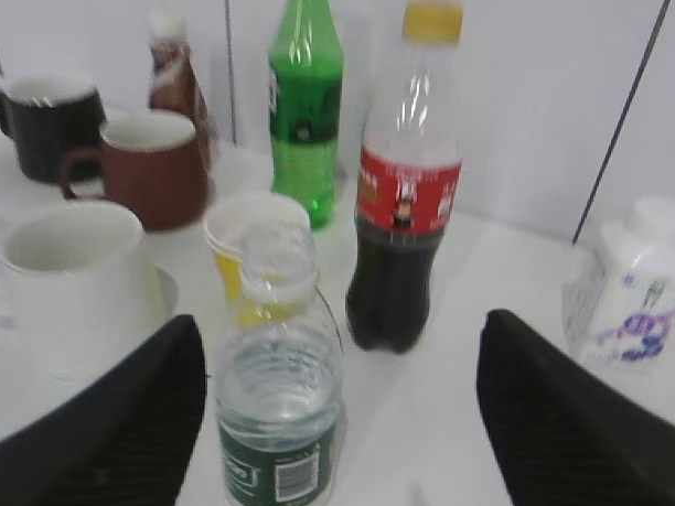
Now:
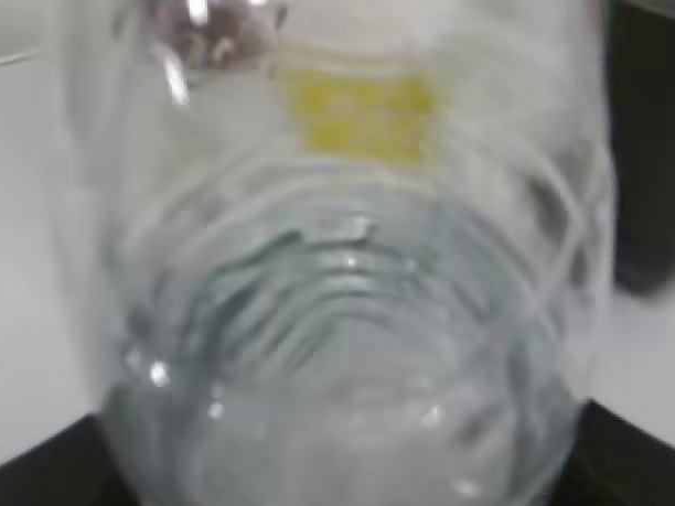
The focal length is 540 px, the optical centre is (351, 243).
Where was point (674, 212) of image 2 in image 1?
[389, 310]
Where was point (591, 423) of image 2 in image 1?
on the gripper
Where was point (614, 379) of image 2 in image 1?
[371, 386]
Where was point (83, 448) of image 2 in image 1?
on the gripper
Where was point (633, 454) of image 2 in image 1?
on the gripper
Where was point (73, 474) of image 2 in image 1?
on the gripper
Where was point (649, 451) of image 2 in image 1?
on the gripper
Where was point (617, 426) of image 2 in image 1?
on the gripper
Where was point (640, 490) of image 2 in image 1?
on the gripper
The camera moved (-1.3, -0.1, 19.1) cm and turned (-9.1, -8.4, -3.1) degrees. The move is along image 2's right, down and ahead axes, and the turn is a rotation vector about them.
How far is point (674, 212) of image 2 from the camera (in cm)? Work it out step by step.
Match in image 1: (389, 310)
Lens distortion: small
Corrected for the turn = (389, 310) rotated by (9.1, 8.4, 3.1) degrees = (468, 228)
Disparity in x = 468 - 674 = -206 px
Pixels from centre = 468 - 351 = 117 px
Depth = (focal length × move right - pixels from centre × move ahead) / disparity = (540 × (-1.3) - 117 × 19.1) / (-206) = (-702 - 2234.7) / (-206) = -2936.7 / (-206) = 14.3 cm
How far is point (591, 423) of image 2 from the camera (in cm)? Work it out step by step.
Match in image 1: it moves with the camera, so can't triangulate
Depth ≈ 7.7 cm
